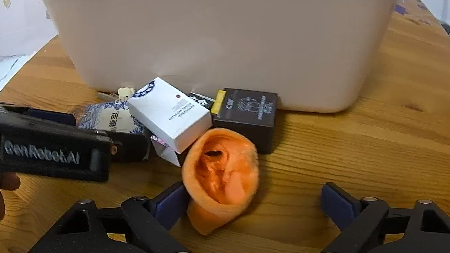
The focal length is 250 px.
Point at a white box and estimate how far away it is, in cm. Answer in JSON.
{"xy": [169, 114], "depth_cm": 15.1}
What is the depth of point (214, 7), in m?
0.127
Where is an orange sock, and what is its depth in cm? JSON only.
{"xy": [219, 170], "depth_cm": 14.9}
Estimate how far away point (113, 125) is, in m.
0.163
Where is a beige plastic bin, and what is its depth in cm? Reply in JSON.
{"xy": [290, 17], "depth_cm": 12.9}
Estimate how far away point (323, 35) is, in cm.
13.6
